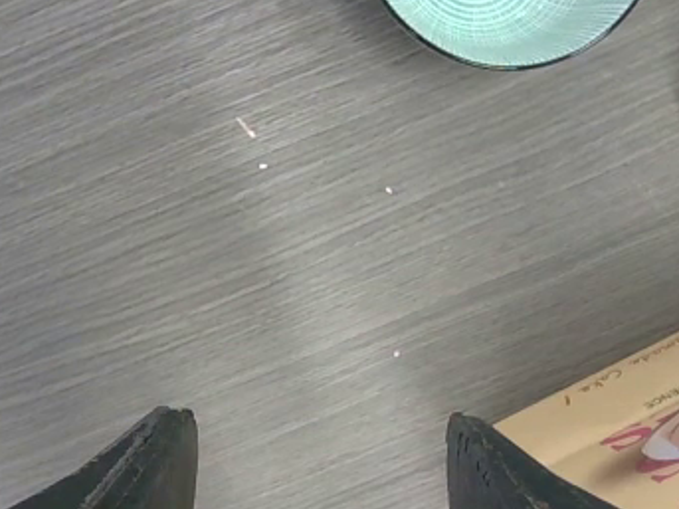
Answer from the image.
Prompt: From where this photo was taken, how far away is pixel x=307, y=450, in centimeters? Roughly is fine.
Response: 35 cm

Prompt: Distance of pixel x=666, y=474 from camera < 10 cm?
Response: no

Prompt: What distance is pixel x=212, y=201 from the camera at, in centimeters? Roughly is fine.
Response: 34 cm

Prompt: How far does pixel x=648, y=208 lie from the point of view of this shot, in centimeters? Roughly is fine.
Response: 35 cm

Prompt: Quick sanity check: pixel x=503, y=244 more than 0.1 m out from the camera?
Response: yes

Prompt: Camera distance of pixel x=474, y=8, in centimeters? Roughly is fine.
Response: 33 cm

